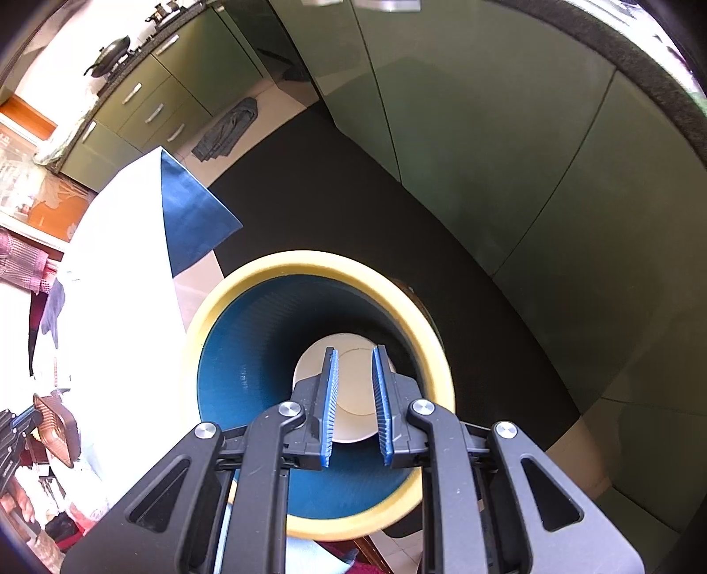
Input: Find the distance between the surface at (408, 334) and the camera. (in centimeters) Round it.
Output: 17 cm.
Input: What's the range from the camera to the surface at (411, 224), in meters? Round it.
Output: 0.82 m.
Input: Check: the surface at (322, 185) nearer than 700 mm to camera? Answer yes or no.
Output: No.
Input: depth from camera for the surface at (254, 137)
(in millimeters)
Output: 1214 mm.
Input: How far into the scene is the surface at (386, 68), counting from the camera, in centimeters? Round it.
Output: 37 cm.
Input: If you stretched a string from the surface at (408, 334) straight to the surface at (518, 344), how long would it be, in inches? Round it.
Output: 26 in.
